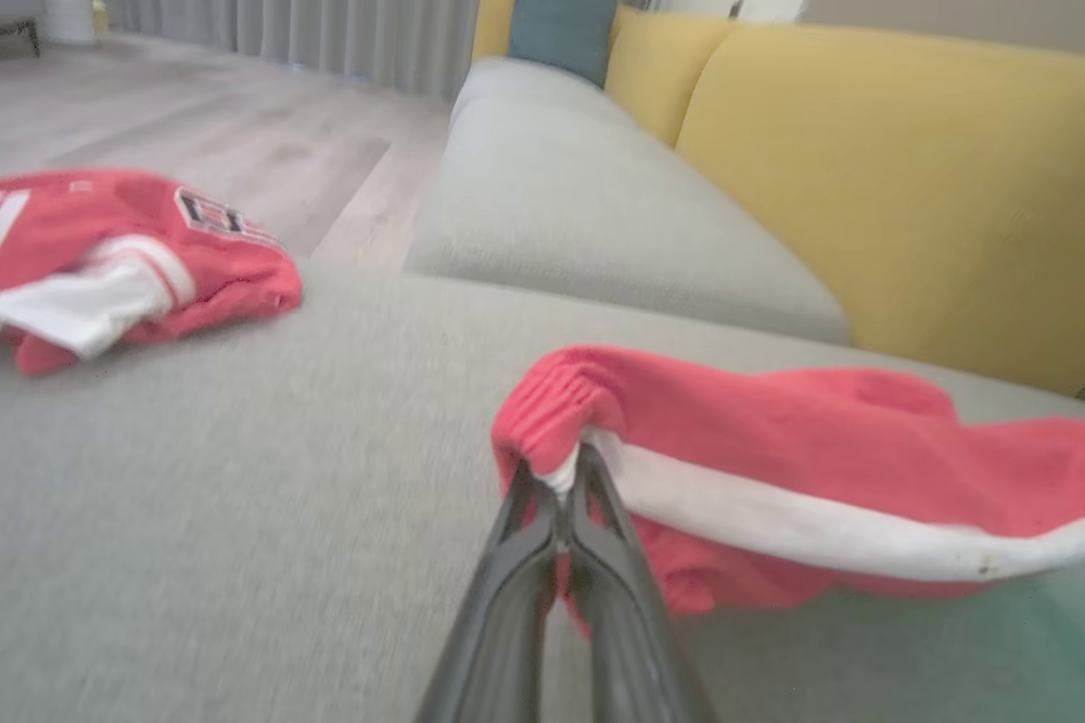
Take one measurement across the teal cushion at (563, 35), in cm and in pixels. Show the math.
True size ≈ 43.5 cm
Endpoints: (511, 27), (607, 43)
Size in pixels = √((607 − 511)² + (43 − 27)²) = 97 px
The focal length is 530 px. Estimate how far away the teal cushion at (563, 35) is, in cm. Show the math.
Depth = focal length × true size ÷ size in pixels = 530 × 43.5 ÷ 97 = 237.7 cm
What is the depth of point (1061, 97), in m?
0.521
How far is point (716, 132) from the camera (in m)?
1.236
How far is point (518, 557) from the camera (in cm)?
7.5
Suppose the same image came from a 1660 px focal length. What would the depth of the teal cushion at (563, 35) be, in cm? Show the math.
Depth = focal length × true size ÷ size in pixels = 1660 × 43.5 ÷ 97 = 744.4 cm
